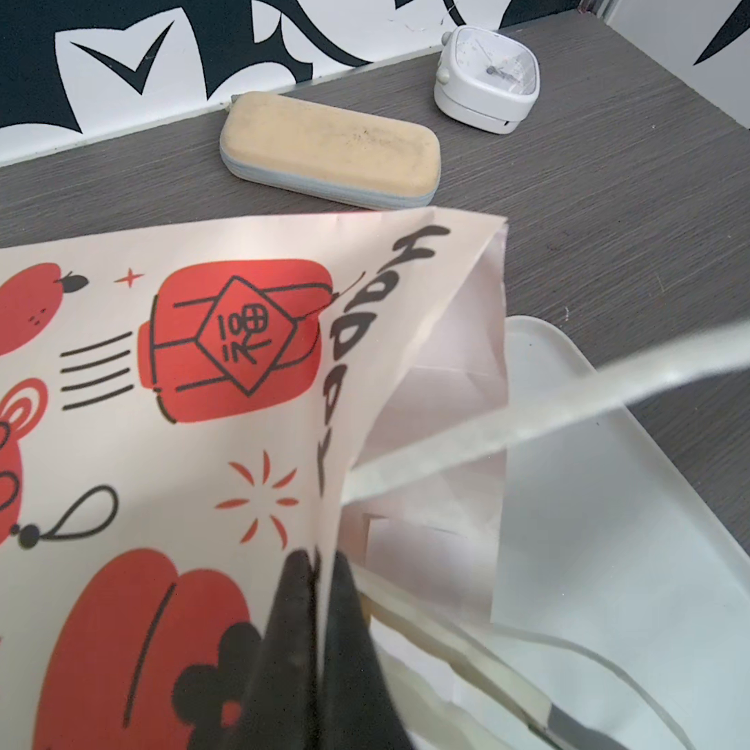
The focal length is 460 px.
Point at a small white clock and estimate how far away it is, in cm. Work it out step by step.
Location: (489, 76)
Opposite edges: (437, 67), (539, 94)
Span in the image = sqrt((539 - 437)^2 + (94 - 67)^2) = 106 px
Physical span ≈ 9.3 cm
Depth = focal length * physical span / span in the image = 460 * 9.3 / 106 = 40.4 cm
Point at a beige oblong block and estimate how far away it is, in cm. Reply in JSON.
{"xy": [331, 156], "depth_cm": 35.4}
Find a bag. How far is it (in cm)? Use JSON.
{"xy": [135, 366], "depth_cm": 15.5}
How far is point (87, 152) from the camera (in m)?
0.396
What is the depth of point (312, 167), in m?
0.355
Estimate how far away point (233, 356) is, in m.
0.145
